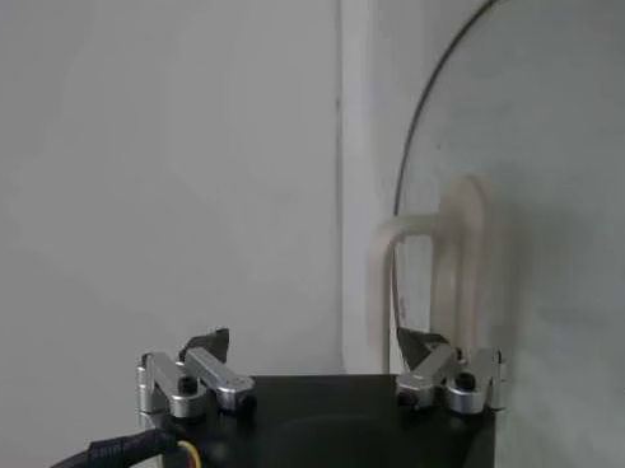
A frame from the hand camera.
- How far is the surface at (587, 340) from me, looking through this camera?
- Its depth is about 6.3 in.
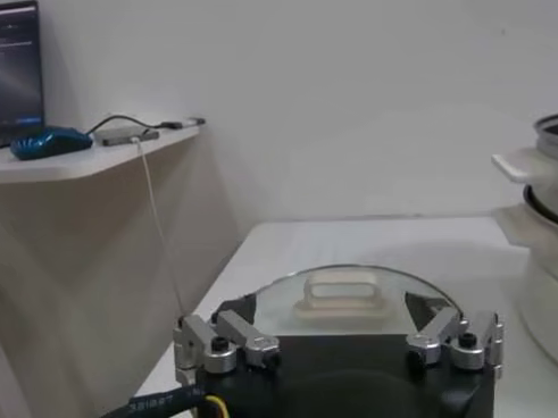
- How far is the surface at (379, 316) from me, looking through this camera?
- Its depth is about 16.1 in.
